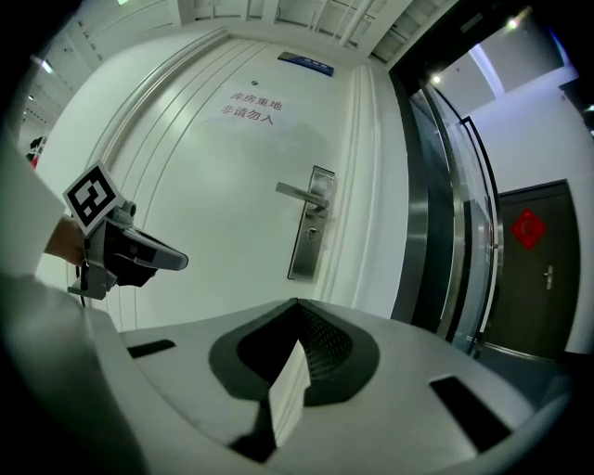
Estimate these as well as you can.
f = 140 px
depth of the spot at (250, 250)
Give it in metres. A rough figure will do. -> 0.35
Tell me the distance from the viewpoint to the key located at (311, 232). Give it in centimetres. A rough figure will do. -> 38
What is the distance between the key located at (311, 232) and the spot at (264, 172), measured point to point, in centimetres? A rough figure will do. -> 22
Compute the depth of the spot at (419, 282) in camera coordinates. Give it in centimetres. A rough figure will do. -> 35
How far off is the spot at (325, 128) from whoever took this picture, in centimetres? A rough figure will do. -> 43
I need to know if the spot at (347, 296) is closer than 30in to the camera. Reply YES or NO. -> YES
